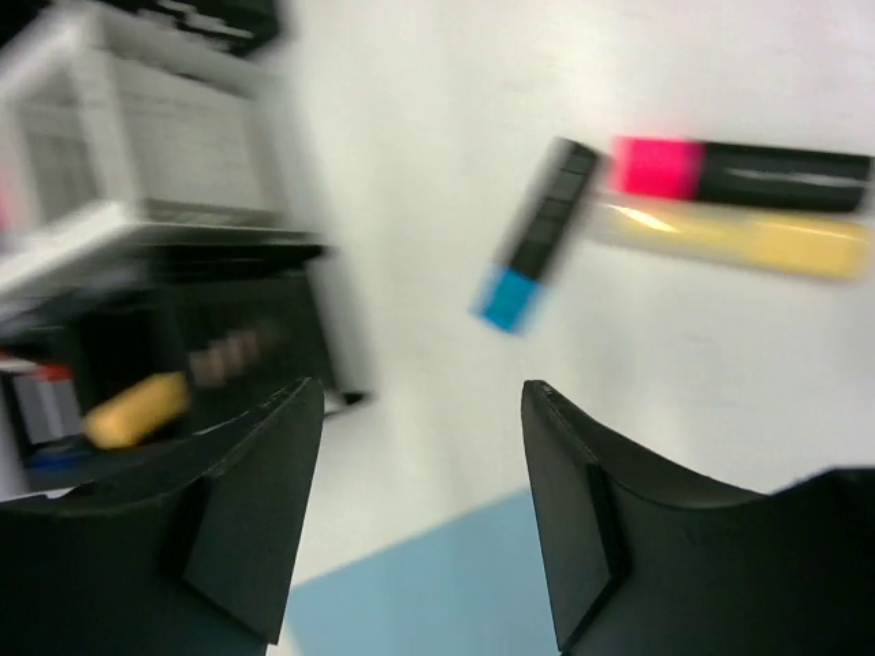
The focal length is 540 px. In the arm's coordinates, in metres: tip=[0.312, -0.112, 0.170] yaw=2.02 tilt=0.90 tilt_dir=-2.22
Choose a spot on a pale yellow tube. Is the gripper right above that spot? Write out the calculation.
Pale yellow tube: at (800, 245)
Spot straight below the gripper: (583, 334)
Offset right in the image: about 0.098 m
Offset up in the image: about 0.046 m
Image right, in the arm's axes = (cos(yaw), sin(yaw)) = (cos(2.02), sin(2.02)) = (-0.434, 0.901)
Image up, in the arm's axes = (-sin(yaw), cos(yaw)) = (-0.901, -0.434)
Move = offset right * image right + offset up * image up = 0.098 * (-0.434, 0.901) + 0.046 * (-0.901, -0.434) = (-0.084, 0.068) m
Goal = tip + move = (0.312, -0.112) + (-0.084, 0.068) = (0.228, -0.044) m
Distance to move = sqrt((-0.084)^2 + 0.068^2) = 0.108 m
Lined up (within 0.02 m)? 0.108 >= 0.02, so no
